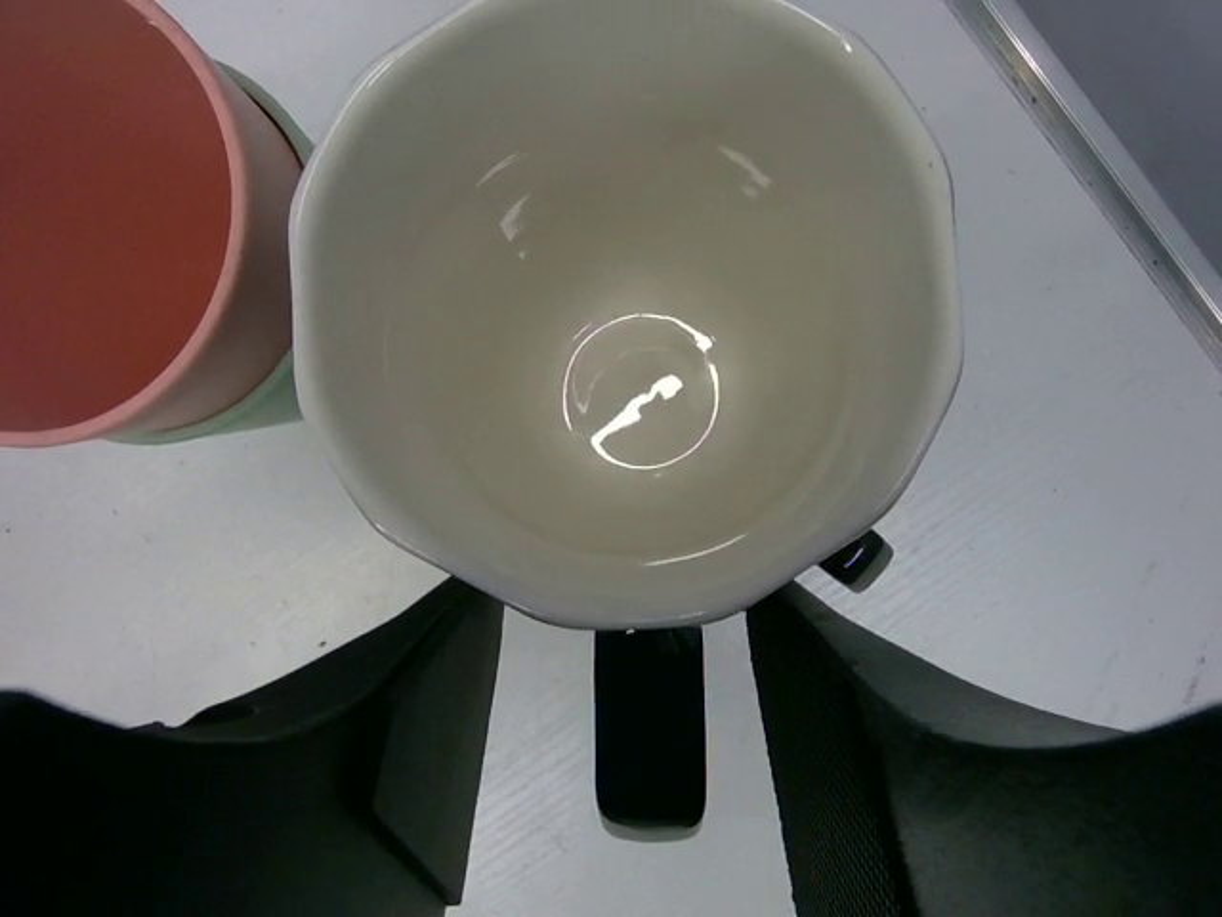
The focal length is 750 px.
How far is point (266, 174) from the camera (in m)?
0.136
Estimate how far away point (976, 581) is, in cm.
28.0
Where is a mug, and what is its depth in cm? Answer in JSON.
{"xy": [631, 335], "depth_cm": 14.5}
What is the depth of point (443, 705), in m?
0.106
